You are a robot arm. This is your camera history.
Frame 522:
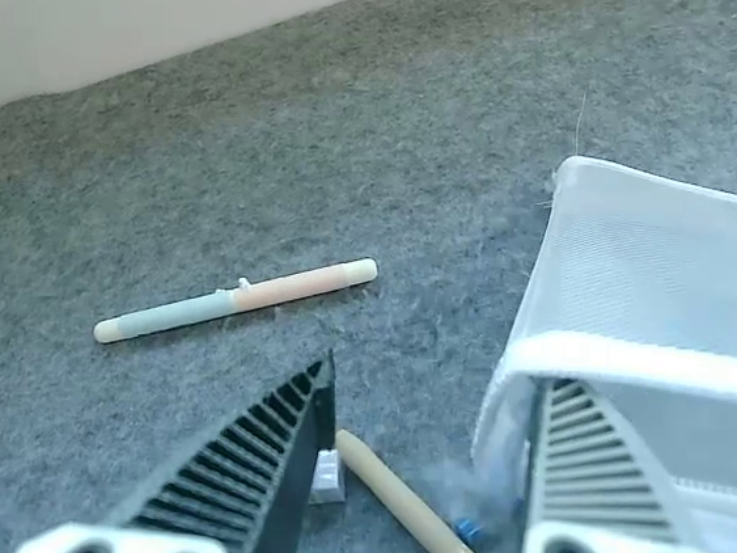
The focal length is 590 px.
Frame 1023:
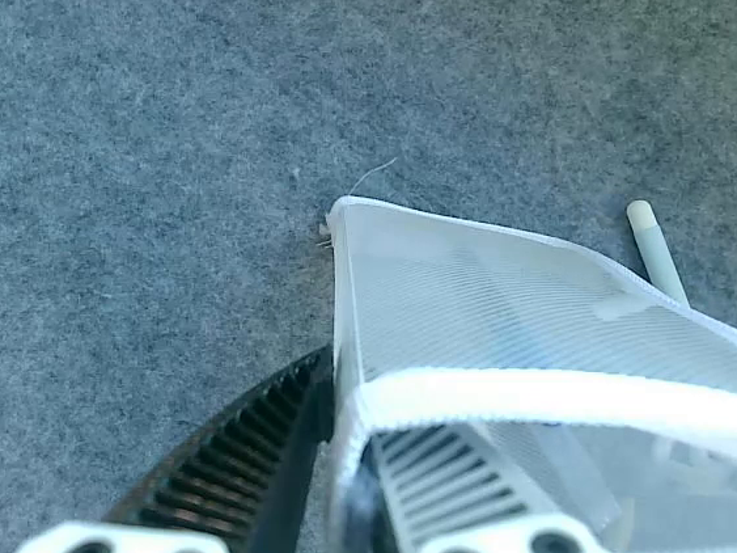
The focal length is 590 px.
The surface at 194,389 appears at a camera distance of twenty-eight centimetres.
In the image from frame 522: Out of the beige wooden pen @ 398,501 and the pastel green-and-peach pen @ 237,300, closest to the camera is the beige wooden pen.
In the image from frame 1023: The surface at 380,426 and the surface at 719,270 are twenty-six centimetres apart.
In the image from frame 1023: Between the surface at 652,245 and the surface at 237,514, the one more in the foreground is the surface at 237,514.
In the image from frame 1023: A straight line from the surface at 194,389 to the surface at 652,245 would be twenty-three centimetres long.
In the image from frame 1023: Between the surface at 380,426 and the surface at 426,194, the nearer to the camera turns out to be the surface at 380,426.
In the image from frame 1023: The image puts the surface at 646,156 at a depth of thirty-one centimetres.
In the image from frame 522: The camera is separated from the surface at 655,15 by thirty-nine centimetres.
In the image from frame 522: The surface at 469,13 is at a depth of forty-three centimetres.
